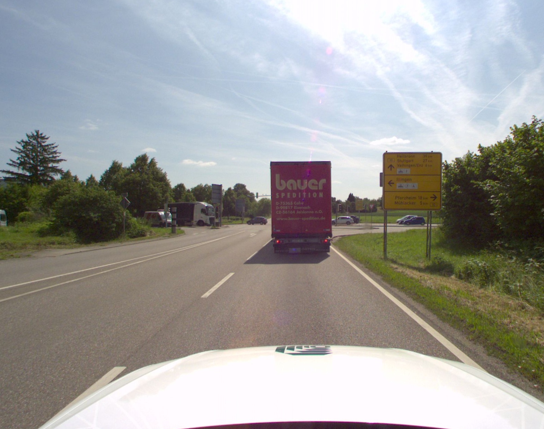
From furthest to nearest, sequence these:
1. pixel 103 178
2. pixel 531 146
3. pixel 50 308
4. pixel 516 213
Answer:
pixel 103 178
pixel 516 213
pixel 531 146
pixel 50 308

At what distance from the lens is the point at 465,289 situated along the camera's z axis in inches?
321

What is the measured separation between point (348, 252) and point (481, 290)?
21.1 ft

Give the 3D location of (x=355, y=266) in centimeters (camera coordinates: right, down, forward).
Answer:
(265, 162, 1028)

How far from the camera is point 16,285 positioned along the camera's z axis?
836 cm

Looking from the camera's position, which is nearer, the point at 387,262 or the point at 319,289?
the point at 319,289

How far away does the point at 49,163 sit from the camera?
225 ft

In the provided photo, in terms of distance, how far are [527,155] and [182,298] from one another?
1052 cm

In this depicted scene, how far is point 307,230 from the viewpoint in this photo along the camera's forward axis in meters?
14.0

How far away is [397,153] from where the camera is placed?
47.2 ft

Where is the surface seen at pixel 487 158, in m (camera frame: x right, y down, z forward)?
(9.71, -2.51, 14.40)

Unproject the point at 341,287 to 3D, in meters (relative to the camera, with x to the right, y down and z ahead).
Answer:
(1.56, 1.59, 7.30)

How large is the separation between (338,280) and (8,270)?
10.1 metres

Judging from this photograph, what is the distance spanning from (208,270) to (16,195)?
161 ft

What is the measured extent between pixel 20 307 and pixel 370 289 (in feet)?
21.4

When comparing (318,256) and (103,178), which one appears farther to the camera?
(103,178)

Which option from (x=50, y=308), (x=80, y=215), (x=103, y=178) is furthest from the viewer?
(x=103, y=178)

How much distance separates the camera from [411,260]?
13.6 metres

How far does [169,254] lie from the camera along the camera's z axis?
15.2m

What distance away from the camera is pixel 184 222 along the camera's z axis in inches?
2202

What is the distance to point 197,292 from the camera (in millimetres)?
7127

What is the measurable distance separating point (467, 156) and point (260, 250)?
1074cm
